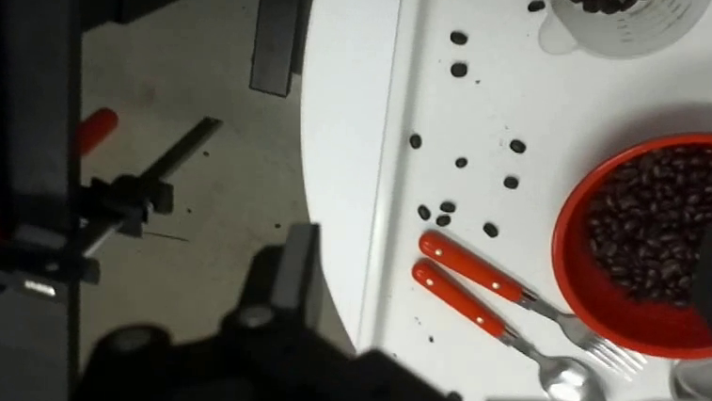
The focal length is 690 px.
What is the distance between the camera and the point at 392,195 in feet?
1.700

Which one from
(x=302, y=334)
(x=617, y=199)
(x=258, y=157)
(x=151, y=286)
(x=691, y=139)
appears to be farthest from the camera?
(x=151, y=286)

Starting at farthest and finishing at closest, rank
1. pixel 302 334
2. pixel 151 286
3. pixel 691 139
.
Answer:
pixel 151 286 → pixel 691 139 → pixel 302 334

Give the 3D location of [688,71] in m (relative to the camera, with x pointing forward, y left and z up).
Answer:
(0.437, -0.215, 0.084)

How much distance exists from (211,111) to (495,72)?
3.311 feet

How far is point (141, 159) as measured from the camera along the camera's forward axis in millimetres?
1470

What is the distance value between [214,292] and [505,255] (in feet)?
3.859

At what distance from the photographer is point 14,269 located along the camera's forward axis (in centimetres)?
42.0

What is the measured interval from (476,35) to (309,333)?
0.375 meters

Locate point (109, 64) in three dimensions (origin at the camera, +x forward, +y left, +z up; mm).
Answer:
(1367, 486, 269)

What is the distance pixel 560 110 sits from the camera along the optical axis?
46.5cm

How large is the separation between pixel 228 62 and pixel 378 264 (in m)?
0.885

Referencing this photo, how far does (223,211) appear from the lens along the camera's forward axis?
1498 mm

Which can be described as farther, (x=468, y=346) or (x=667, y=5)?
(x=468, y=346)

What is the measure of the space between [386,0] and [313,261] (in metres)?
0.350

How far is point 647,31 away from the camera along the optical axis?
43.1 cm

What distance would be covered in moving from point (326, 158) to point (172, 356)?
414 mm

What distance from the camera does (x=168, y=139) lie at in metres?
1.439

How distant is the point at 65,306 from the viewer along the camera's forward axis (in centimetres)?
45.7

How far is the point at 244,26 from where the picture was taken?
1292 mm

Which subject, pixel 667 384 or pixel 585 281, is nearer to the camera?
pixel 585 281

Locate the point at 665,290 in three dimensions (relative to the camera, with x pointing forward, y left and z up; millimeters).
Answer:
(484, -219, -63)

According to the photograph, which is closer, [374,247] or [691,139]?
[691,139]
